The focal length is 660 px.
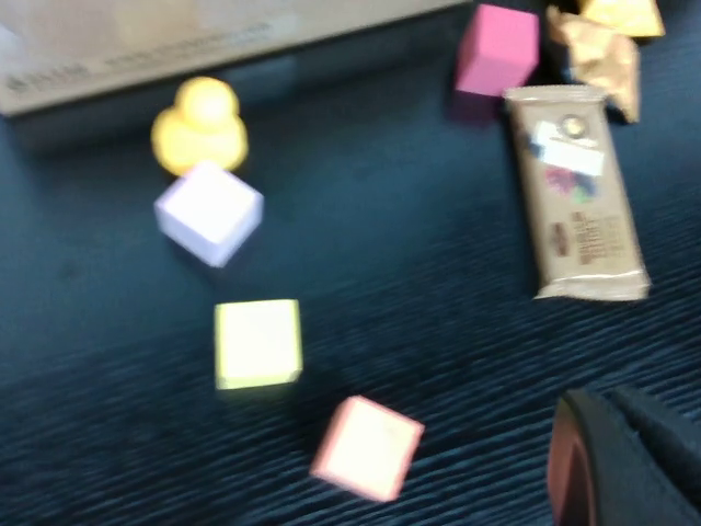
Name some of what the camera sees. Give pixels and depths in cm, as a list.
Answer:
- pale pink cube [367,446]: 30.6 cm
- brown bar [575,192]: 39.3 cm
- yellow cube [256,342]: 32.0 cm

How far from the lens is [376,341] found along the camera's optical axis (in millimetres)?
361

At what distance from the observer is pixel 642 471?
0.274 feet

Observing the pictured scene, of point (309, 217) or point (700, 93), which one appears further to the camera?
point (700, 93)

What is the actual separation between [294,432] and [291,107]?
19.8 cm

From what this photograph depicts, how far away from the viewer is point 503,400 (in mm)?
360

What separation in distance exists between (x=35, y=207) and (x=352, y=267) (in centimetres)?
17.5

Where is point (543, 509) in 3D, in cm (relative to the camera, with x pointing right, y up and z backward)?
(10.1, -12.2, -34.2)

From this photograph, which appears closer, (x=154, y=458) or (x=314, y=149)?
(x=154, y=458)

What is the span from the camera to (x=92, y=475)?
316 mm

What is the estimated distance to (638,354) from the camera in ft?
1.250

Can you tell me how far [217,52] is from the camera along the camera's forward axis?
402 millimetres

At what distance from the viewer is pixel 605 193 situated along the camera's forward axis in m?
0.395

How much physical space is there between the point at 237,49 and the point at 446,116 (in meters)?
0.137

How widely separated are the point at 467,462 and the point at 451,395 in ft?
0.116

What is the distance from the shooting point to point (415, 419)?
0.349 metres

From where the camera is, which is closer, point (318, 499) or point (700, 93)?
point (318, 499)

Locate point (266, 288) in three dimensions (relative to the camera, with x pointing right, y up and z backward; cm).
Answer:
(-4.4, -0.9, -36.3)
